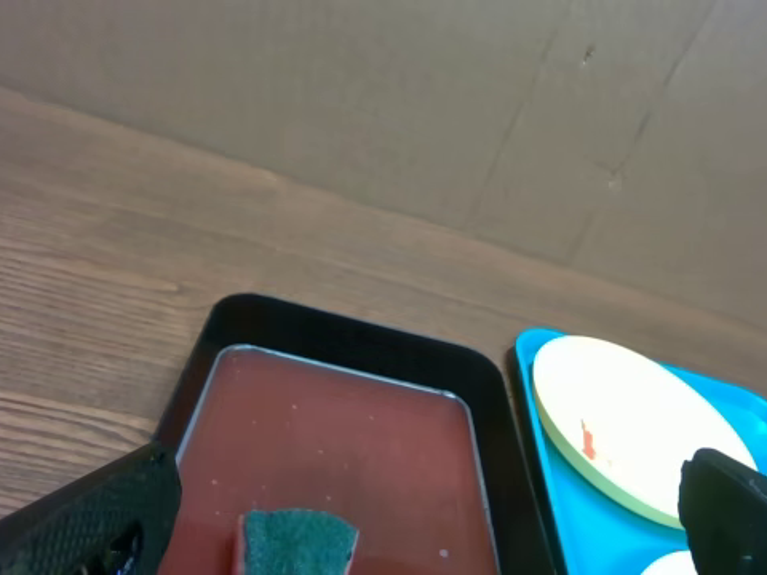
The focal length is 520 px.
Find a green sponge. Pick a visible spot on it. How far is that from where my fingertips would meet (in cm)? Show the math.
Where the fingertips would meet: at (426, 472), depth ≈ 9.5 cm
Green sponge: at (299, 540), depth ≈ 20.9 cm
Ahead = object depth - fingertip depth = 20.9 - 9.5 = 11.4 cm
Right of the fingertips ≈ -5.3 cm
Down from the fingertips ≈ 6.9 cm
Distance = √(ahead² + right² + down²) = √(11.4² + (-5.3)² + 6.9²) = 14.3 cm
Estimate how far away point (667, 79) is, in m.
0.567
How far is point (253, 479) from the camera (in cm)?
26.0
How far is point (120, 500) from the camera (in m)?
0.078
